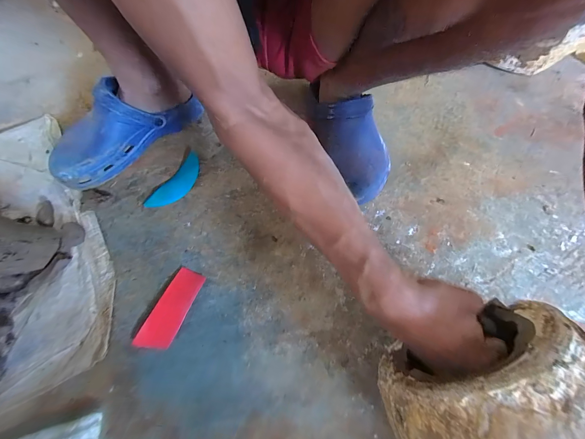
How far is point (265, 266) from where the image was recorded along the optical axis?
39.5cm

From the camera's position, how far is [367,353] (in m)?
0.346

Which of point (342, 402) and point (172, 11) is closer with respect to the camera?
point (172, 11)

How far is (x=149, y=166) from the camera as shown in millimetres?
459

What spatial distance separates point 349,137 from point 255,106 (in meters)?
0.201

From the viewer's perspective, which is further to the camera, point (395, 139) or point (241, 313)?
point (395, 139)

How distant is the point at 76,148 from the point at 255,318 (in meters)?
0.375

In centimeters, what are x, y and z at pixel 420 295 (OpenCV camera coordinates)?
(11.0, 6.6, 22.6)

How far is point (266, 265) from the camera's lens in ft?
1.297

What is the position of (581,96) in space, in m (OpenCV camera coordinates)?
(0.606, -0.259, 0.549)

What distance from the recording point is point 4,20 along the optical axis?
0.632 m

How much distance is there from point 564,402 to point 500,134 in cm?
49.8

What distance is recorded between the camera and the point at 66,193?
428 millimetres

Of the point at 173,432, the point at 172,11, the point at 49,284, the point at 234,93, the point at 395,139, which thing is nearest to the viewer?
the point at 172,11

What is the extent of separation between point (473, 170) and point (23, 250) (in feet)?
2.325

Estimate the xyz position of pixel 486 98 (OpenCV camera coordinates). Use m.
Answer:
(0.409, -0.255, 0.551)

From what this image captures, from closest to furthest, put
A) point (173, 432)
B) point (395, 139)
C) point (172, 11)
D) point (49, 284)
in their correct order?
point (172, 11) < point (173, 432) < point (49, 284) < point (395, 139)

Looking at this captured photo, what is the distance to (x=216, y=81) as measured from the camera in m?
0.209

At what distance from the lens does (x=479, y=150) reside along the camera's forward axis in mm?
493

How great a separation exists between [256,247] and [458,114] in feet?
1.605

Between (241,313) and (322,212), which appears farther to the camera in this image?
(241,313)

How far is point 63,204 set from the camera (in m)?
0.418

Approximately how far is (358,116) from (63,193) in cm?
49.1
